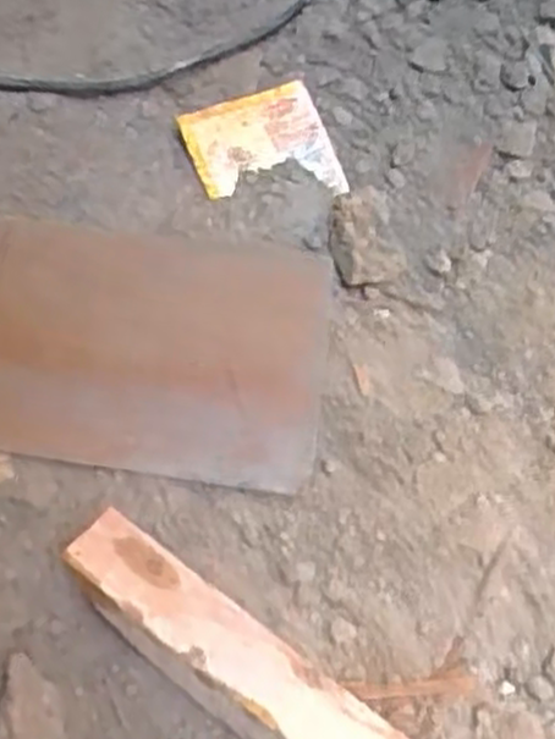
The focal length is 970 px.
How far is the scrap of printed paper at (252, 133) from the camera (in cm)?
63.5
